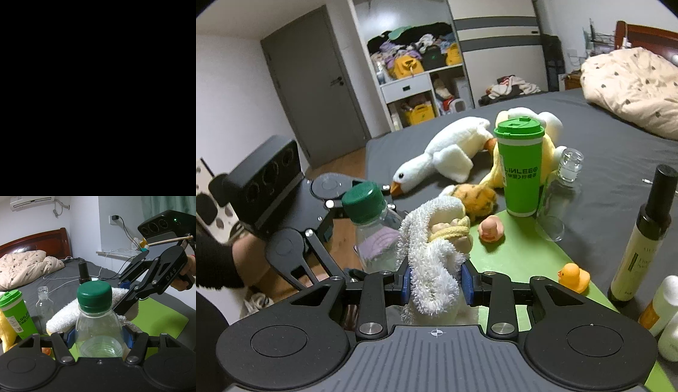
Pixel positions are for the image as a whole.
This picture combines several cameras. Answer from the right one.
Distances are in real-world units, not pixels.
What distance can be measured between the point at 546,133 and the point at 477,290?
0.47 metres

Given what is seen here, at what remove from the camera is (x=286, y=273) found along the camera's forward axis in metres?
0.15

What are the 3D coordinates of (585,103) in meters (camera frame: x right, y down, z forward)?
(0.769, -0.543, 0.882)

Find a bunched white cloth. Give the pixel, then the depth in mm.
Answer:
(434, 256), 127 mm

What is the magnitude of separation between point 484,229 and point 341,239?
3.925 feet

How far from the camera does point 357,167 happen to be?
2.26 meters

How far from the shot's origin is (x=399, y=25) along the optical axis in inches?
74.82

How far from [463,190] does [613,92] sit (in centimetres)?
87.9

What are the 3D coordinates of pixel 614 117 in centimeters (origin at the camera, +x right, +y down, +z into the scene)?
(79.0, -40.3, 70.1)

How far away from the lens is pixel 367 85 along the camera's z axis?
88.58 inches

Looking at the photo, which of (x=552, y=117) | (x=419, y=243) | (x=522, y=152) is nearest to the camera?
(x=419, y=243)

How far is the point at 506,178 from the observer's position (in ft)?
1.29

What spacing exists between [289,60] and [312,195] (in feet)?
9.46

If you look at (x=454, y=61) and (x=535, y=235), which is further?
(x=454, y=61)

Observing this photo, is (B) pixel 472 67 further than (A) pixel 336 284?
Yes

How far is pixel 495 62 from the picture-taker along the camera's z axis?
1.99 meters

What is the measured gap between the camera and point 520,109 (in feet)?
1.28

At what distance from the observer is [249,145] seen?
4.835ft

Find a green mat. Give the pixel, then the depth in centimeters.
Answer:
(522, 251), 35.8 centimeters
